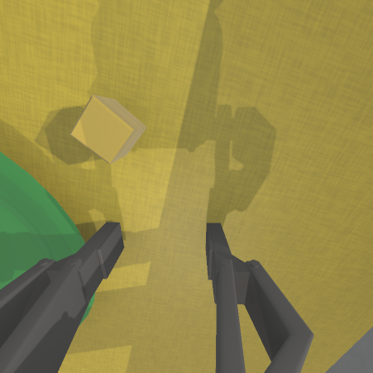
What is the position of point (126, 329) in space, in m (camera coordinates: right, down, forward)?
(-0.066, 0.157, 0.193)

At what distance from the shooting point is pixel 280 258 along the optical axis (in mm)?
154

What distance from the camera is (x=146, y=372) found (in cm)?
22.1

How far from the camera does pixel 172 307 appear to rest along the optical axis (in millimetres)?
179

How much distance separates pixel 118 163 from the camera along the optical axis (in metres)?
0.132

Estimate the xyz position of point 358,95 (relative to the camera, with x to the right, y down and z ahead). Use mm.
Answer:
(103, -53, 112)

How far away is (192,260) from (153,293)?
0.182 ft

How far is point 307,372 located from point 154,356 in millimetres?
194

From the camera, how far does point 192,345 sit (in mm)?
199

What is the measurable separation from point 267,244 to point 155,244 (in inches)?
3.71

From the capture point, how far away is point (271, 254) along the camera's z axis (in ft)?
0.500

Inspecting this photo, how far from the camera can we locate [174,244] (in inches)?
6.02

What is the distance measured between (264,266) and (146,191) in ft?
0.397

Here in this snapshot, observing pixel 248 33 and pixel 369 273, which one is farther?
pixel 369 273

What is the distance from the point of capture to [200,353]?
204 millimetres
